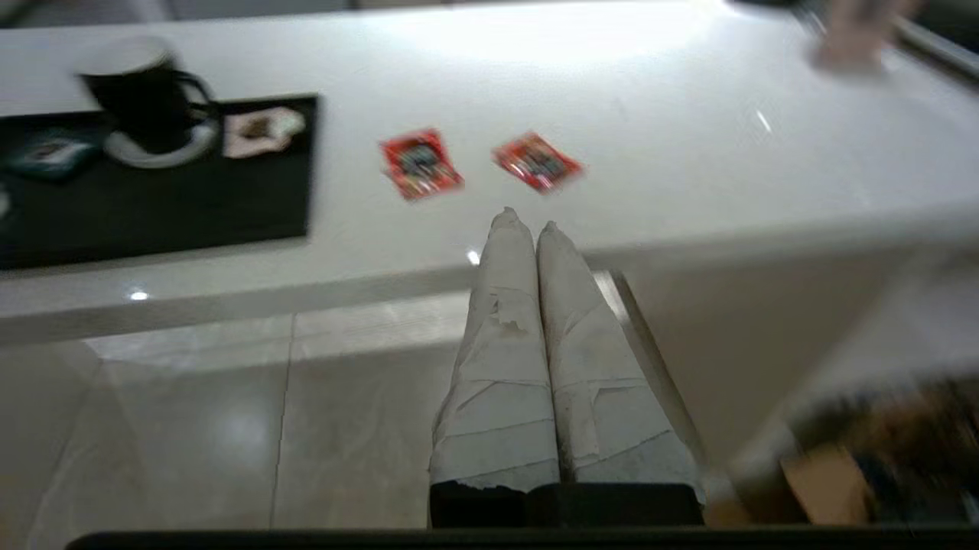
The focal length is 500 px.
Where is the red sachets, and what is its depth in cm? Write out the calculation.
Location: (420, 163)
Endpoints: (387, 174), (447, 156)
Size in pixels = √((447 - 387)² + (174 - 156)²) = 63 px
True size ≈ 6.7 cm
Distance = focal length × true size / size in pixels = 500 × 6.7 / 63 = 53.2 cm
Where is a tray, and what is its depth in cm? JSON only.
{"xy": [152, 214], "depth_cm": 47.1}
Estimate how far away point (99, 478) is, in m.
1.135
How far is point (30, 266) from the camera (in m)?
0.421
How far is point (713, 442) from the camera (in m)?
1.163
